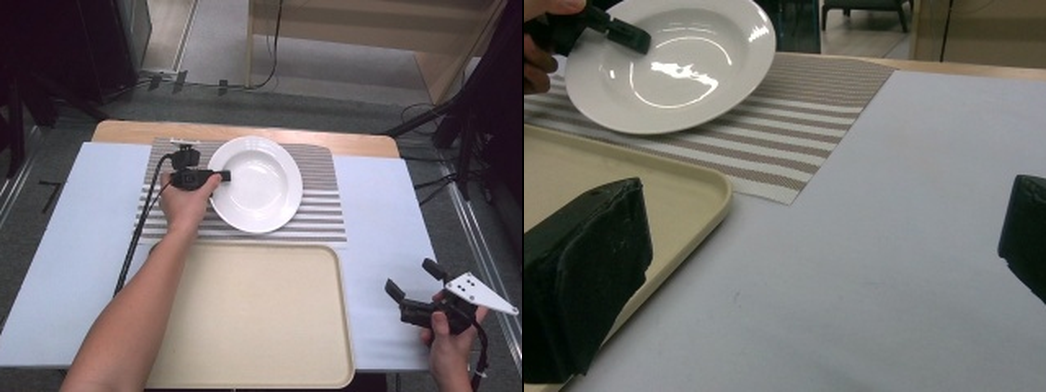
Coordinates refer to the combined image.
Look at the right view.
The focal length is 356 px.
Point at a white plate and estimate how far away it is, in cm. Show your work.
Pixel: (670, 66)
Edge pixels: (565, 67), (769, 67)
Size in the image = 769 - 565 = 204 px
Physical size ≈ 20.9 cm
Depth = focal length * physical size / size in the image = 356 * 20.9 / 204 = 36.5 cm
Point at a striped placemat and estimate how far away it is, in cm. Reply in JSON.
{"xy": [797, 123], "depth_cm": 32.5}
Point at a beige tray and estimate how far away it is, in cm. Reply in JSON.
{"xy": [544, 188], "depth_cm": 26.7}
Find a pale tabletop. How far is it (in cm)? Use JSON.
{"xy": [944, 203], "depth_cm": 22.0}
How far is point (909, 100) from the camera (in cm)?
34.3
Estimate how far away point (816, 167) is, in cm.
26.4
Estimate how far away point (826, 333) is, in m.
0.159
